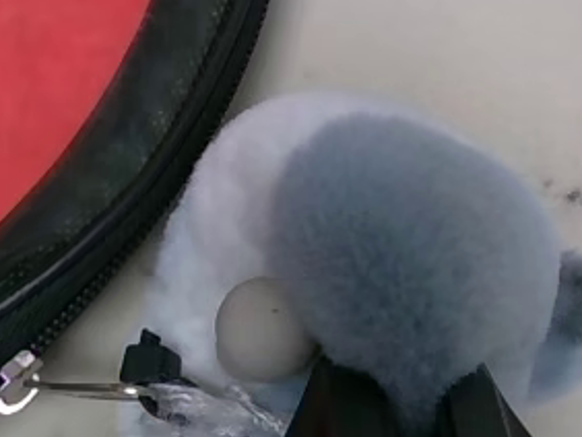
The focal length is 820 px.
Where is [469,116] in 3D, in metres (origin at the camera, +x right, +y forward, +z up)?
(0.042, 0.192, 0.024)

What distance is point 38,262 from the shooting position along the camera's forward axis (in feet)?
0.54

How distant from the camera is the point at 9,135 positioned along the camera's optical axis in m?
0.17

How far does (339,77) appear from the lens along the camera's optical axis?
190 mm

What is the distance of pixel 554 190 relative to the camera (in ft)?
0.63

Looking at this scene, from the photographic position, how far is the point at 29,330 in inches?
6.48

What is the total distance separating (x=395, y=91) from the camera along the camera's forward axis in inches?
7.51

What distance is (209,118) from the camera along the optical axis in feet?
0.59

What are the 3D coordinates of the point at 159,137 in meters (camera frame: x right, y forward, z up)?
(-0.027, 0.175, 0.017)

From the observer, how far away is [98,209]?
0.558 ft
